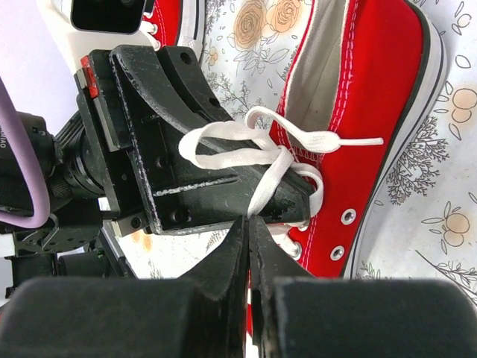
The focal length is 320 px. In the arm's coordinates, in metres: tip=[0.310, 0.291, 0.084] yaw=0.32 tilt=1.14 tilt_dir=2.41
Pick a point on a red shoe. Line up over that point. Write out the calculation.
Red shoe: pixel (372, 89)
Spot straight below the gripper: (344, 214)
Error right in the picture ≈ 0.046 m
Error up in the picture ≈ 0.057 m
Picture right, in the arm's axes = (cos(yaw), sin(yaw)) = (cos(0.32), sin(0.32)) = (0.949, 0.315)
Picture up, in the arm's axes = (-sin(yaw), cos(yaw)) = (-0.315, 0.949)
Move = error right · picture right + error up · picture up = 0.046 · (0.949, 0.315) + 0.057 · (-0.315, 0.949) = (0.026, 0.069) m
New position = tip + move = (0.310, 0.291) + (0.026, 0.069) = (0.336, 0.360) m
Length of the move = √(0.026² + 0.069²) = 0.074 m
Lined up to begin with (within 0.02 m)? 0.074 ≥ 0.02, so no
